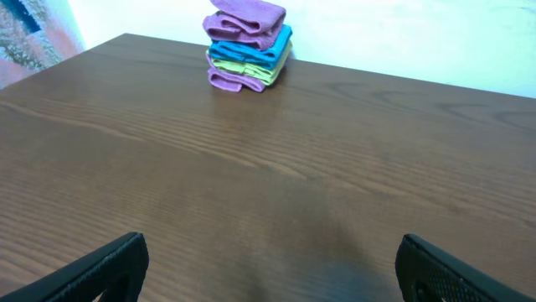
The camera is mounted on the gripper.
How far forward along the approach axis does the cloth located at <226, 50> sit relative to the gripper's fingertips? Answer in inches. 16.0 in
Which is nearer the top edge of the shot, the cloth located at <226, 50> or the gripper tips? the cloth located at <226, 50>
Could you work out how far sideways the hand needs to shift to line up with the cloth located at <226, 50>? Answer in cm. 7.2 cm to the left
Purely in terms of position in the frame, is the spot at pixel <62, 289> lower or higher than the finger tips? lower
